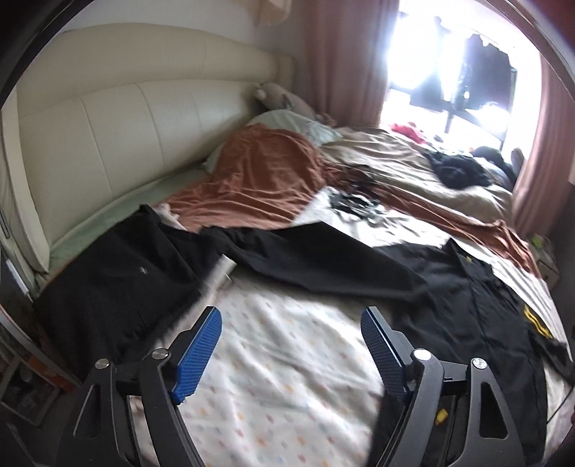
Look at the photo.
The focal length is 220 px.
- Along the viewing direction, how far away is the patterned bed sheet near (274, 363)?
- From the viewpoint of this photo, the patterned bed sheet near (274, 363) is 27.4 centimetres away.
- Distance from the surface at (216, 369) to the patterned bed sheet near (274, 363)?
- The direct distance between the patterned bed sheet near (274, 363) and the surface at (216, 369) works out to 7.9 centimetres.
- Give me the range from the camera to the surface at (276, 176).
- The surface at (276, 176) lies at roughly 72.8 centimetres from the camera.
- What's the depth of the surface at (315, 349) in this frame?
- The depth of the surface at (315, 349) is 29.6 centimetres.
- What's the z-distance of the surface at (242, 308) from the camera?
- By my estimate, the surface at (242, 308) is 34.2 centimetres from the camera.
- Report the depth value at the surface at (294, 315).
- In this image, the depth of the surface at (294, 315) is roughly 34.1 centimetres.
